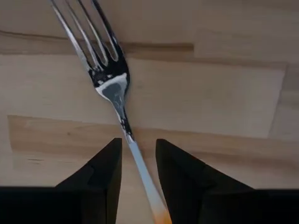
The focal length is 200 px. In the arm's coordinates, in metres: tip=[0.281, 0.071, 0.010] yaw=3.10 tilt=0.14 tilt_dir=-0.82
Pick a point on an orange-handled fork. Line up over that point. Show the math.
Orange-handled fork: at (112, 87)
Spot straight below the gripper: (142, 132)
Gap right in the picture ≈ -0.020 m
Gap up in the picture ≈ 0.030 m
Picture right, in the arm's axes = (cos(yaw), sin(yaw)) = (cos(3.10), sin(3.10)) = (-0.999, 0.042)
Picture up, in the arm's axes = (-sin(yaw), cos(yaw)) = (-0.042, -0.999)
Move = gap right × picture right + gap up × picture up = -0.020 × (-0.999, 0.042) + 0.030 × (-0.042, -0.999) = (0.019, -0.031) m
New position = tip + move = (0.281, 0.071) + (0.019, -0.031) = (0.300, 0.040) m
Length of the move = √(0.019² + (-0.031)²) = 0.036 m
Lined up to begin with (within 0.02 m)? 0.036 ≥ 0.02, so no
